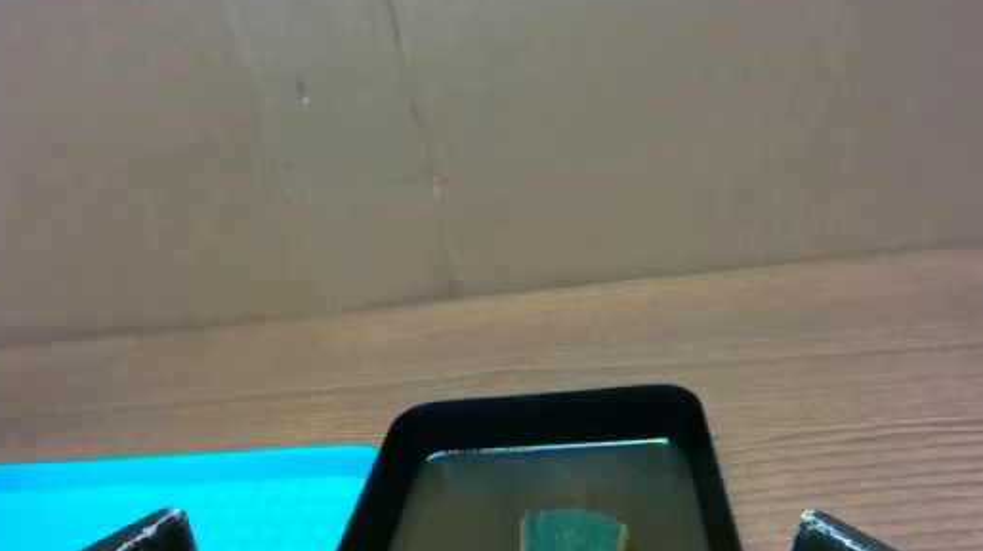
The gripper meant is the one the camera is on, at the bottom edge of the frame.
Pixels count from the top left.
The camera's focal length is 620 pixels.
### How far apart sideways are the gripper tips and the green sponge at (573, 538), and in what direction, in m? No need to be exact.
right: 0.04

### does the gripper need to shift left to line up with the tray at (602, 450)
no

### Report the distance the tray at (602, 450) lies ahead of the fingertips along the gripper's heading. Use m. No need to be exact. Number only.
0.25

### Along the gripper's pointing direction, would the green sponge at (573, 538) lie beyond a 0.07 meters advance?
yes

